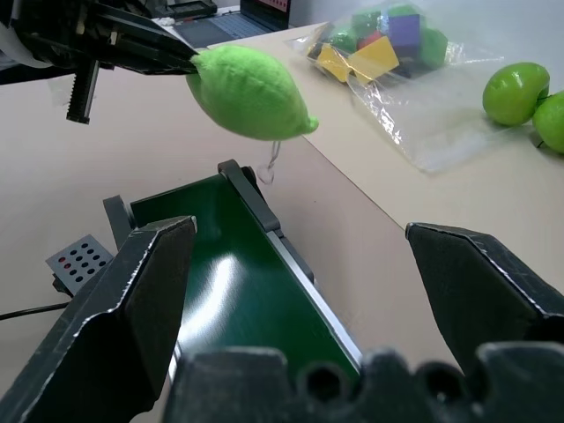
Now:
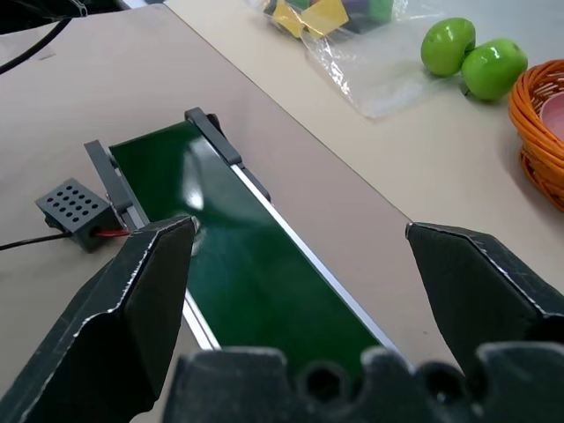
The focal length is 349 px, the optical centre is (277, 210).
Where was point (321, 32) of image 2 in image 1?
[369, 76]
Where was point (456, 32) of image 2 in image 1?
[527, 78]
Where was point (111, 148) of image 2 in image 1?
[132, 204]
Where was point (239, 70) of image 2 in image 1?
hidden
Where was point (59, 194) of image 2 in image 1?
[72, 253]
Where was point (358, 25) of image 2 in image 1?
[408, 69]
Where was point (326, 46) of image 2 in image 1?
[375, 91]
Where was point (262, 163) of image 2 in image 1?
[302, 221]
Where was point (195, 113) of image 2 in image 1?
[228, 165]
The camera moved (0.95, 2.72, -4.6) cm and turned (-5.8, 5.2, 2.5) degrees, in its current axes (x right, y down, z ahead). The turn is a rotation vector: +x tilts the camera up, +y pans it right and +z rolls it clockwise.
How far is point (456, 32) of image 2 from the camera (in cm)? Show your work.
In image 1: (527, 78)
Lens distortion: small
Without the rotation = (527, 78) rotated by (5.8, -5.2, -2.5) degrees = (485, 35)
Parallax in x = 485 - 456 = 29 px
Pixels from centre = 485 - 277 = 208 px
Depth = (focal length · move right - pixels from centre · move ahead) / parallax = (349 · 0.95 - 208 · (-4.6)) / 29 = (331.55 - (-956.8)) / 29 = 1288.35 / 29 = 44.4 cm
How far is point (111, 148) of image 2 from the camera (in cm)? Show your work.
In image 1: (132, 204)
Lens distortion: small
Without the rotation = (132, 204) rotated by (5.8, -5.2, -2.5) degrees = (91, 175)
Parallax in y = 175 - 148 = 27 px
Pixels from centre = 175 - 210 = -35 px
Depth = (focal length · move down - pixels from centre · move ahead) / parallax = (349 · 2.72 - (-35) · (-4.6)) / 27 = (949.28 - 161) / 27 = 788.28 / 27 = 29.2 cm
